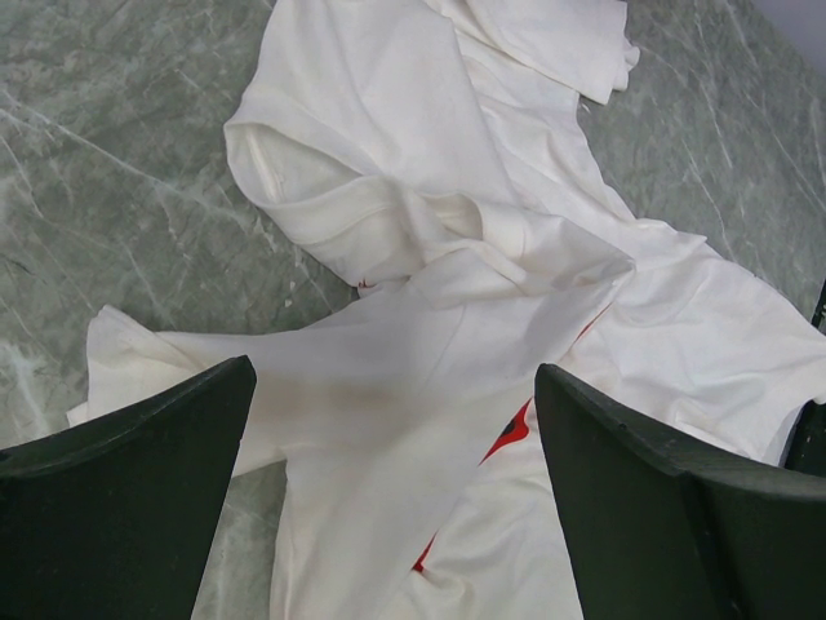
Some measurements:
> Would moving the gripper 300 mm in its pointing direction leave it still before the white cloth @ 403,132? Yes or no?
no
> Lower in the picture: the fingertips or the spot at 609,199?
the fingertips
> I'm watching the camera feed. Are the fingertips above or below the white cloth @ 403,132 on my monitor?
below
